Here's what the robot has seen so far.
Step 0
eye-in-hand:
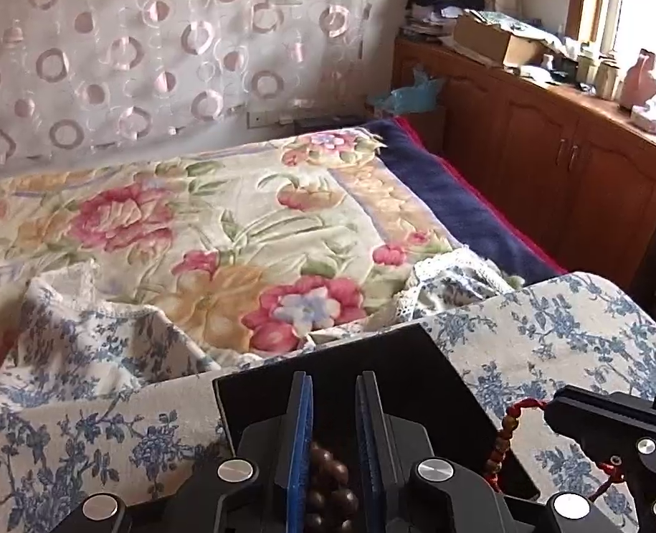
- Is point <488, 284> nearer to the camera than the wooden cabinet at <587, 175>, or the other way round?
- point <488, 284>
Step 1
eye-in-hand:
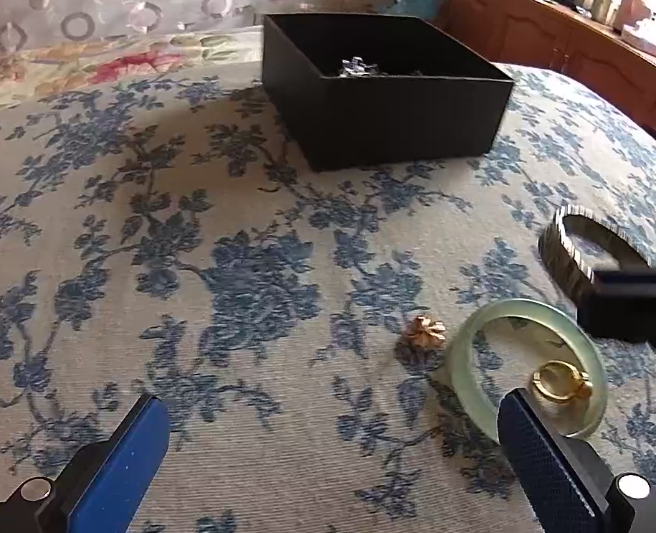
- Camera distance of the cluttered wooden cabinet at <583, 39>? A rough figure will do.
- 1.2m
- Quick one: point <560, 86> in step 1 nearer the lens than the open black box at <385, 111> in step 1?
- no
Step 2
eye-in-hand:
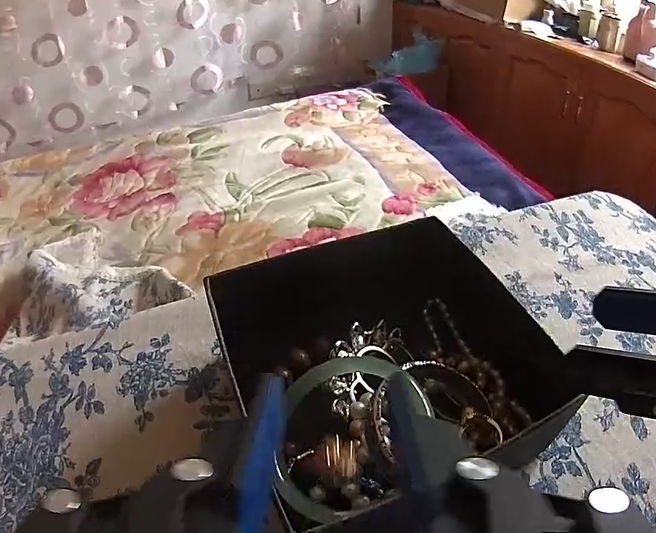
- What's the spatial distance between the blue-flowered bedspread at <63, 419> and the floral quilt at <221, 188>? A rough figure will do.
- 0.8m
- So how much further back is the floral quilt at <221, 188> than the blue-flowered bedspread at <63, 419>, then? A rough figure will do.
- 0.7m
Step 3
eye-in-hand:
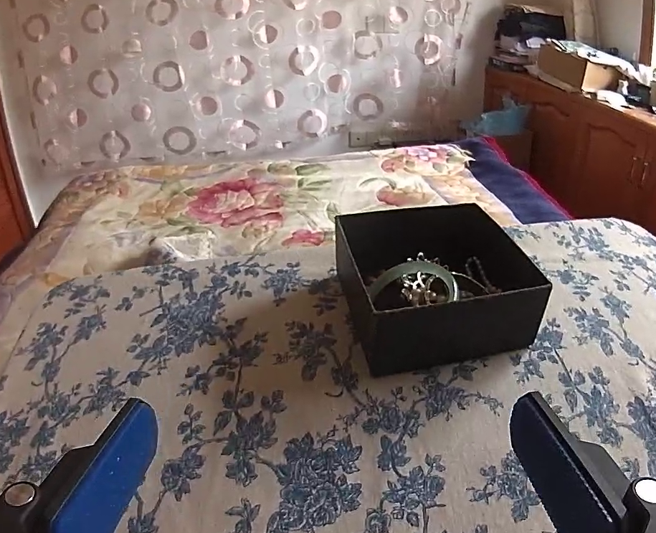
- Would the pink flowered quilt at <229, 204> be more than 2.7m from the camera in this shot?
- no
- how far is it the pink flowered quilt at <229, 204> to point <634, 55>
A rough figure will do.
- 1.9m
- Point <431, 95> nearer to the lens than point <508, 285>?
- no
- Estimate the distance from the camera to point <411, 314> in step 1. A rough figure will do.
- 0.2m
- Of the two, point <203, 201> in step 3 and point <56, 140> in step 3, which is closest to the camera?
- point <203, 201> in step 3
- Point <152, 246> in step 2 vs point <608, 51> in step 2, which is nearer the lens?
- point <152, 246> in step 2
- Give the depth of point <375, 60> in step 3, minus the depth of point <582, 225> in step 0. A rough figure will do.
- 0.7m
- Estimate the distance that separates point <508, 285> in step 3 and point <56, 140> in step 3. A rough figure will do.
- 2.2m
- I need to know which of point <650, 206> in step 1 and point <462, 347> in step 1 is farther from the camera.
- point <650, 206> in step 1
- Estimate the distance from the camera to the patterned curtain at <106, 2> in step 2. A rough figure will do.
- 1.4m
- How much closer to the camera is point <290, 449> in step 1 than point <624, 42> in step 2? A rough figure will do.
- 1.0m
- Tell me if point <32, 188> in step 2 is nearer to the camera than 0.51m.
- no
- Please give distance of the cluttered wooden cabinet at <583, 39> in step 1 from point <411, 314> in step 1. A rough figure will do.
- 1.5m
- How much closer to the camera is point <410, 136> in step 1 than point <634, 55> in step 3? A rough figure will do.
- 1.3m
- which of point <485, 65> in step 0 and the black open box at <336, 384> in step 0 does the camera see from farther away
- point <485, 65> in step 0
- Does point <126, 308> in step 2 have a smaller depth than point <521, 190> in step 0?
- yes
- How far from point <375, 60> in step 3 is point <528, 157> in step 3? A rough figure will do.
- 0.9m
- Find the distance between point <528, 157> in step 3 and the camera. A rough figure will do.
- 1.9m
